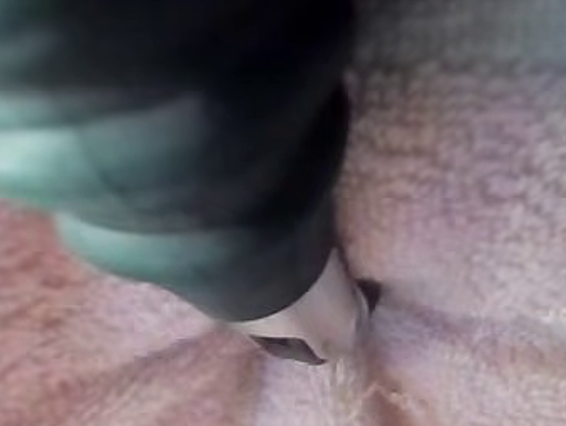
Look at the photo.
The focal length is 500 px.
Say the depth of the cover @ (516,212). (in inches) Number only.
3.2
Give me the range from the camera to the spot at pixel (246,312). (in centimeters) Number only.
6.8
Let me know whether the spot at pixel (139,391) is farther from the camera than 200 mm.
no
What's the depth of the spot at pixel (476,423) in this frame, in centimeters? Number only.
8.4
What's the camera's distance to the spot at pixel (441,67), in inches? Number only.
2.9
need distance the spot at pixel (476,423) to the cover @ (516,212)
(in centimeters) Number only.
3.8
